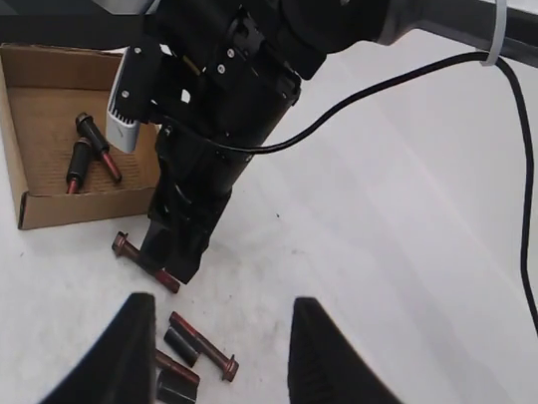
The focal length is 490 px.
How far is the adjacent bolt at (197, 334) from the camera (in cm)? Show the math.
True size ~ 6.2 cm
Opposite edges: (177, 313), (235, 374)
Apparent size = sqrt((235 - 177)**2 + (374 - 313)**2) = 84 px
Depth = focal length * true size / apparent size = 490 * 6.2 / 84 = 36.2 cm
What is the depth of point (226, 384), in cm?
37.0
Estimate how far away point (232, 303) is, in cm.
41.5
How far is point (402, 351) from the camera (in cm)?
45.7
